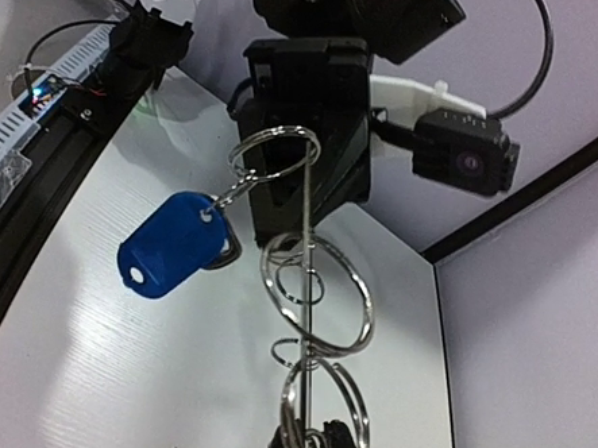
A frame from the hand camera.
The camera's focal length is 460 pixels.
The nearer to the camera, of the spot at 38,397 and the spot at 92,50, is the spot at 38,397.
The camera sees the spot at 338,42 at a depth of 8.6 inches.
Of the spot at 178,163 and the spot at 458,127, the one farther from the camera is the spot at 178,163.
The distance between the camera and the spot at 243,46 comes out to 29.2 inches.
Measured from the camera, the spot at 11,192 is 16.6 inches away.
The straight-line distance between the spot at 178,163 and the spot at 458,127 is 19.1 inches.
